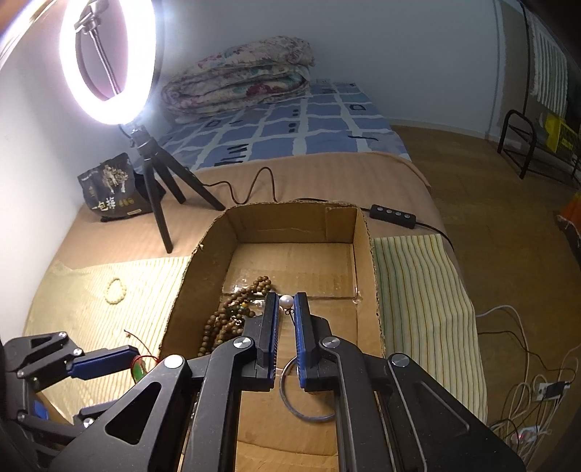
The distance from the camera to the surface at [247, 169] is 440 millimeters.
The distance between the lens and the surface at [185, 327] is 187 millimeters.
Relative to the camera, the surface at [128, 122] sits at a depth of 214 millimeters.
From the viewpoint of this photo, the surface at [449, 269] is 215 millimeters away.
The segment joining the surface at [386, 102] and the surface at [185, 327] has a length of 1561 millimeters.
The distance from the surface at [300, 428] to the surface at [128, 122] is 400 millimeters.
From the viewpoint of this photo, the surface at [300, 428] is 142 millimeters away.
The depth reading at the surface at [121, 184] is 365 millimeters.
